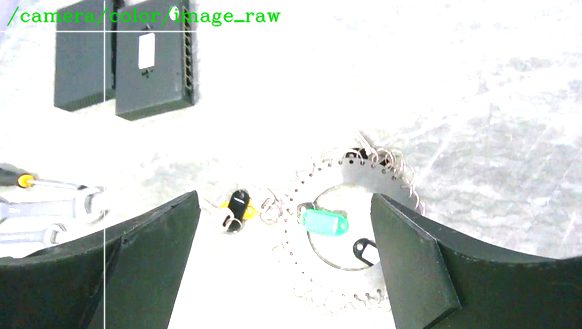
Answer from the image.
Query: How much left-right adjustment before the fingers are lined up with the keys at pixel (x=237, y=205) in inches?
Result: 2.4 inches left
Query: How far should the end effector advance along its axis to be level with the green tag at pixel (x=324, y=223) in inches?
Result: around 2.6 inches
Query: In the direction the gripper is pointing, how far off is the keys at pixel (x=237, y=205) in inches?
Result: around 3.7 inches
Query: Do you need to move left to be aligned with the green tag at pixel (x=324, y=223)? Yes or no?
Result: no
